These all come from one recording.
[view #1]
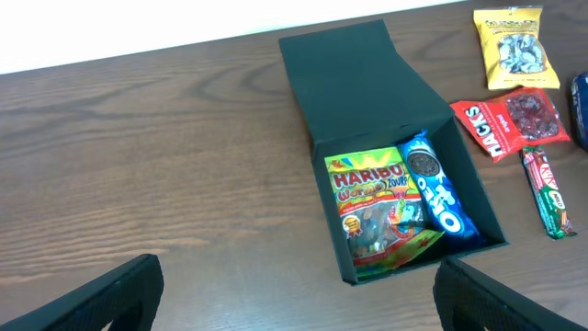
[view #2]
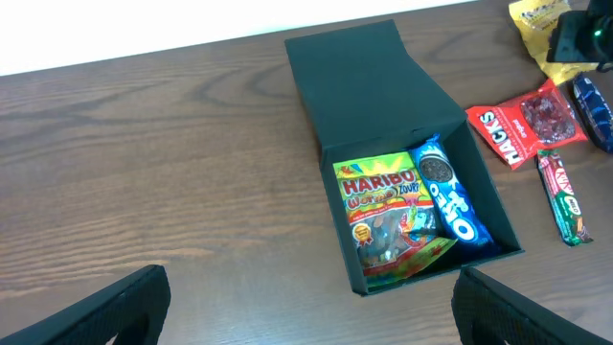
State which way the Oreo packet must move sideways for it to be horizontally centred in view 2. Left
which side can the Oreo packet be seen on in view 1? Right
